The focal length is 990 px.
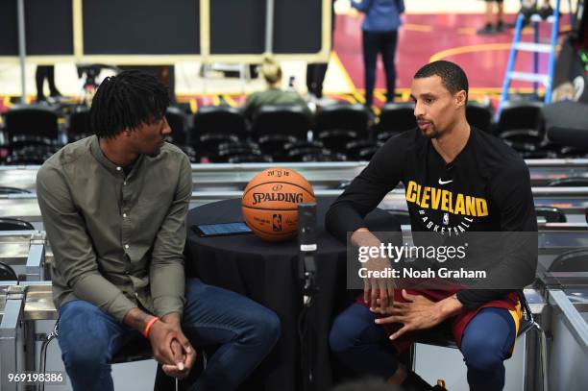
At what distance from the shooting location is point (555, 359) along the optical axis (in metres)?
3.67

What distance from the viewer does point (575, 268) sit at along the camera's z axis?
3980 mm

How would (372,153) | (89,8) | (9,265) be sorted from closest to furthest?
1. (9,265)
2. (372,153)
3. (89,8)

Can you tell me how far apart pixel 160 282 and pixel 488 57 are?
12233 mm

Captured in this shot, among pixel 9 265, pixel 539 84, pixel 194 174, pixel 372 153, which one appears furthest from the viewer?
pixel 539 84

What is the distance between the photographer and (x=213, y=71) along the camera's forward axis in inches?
533

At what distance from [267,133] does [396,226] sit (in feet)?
13.2

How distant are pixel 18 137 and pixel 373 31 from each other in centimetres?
422

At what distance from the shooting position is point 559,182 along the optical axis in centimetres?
543

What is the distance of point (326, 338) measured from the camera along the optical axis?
3.41m

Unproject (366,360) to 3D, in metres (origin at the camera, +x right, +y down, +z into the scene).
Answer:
(0.25, 0.56, 3.36)

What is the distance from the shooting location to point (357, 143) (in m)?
7.24

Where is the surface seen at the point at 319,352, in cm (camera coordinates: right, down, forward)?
(9, 54, 340)

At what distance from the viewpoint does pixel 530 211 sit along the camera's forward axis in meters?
3.31

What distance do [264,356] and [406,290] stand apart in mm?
548

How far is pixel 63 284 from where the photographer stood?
3324mm

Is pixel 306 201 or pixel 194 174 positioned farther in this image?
pixel 194 174

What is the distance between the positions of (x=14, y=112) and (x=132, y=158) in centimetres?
457

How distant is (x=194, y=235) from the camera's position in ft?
11.6

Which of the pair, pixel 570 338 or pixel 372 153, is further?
pixel 372 153

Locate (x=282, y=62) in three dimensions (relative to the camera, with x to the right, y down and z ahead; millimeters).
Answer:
(-162, -1947, 14523)

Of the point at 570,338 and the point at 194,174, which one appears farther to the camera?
the point at 194,174

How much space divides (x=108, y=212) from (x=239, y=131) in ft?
14.4
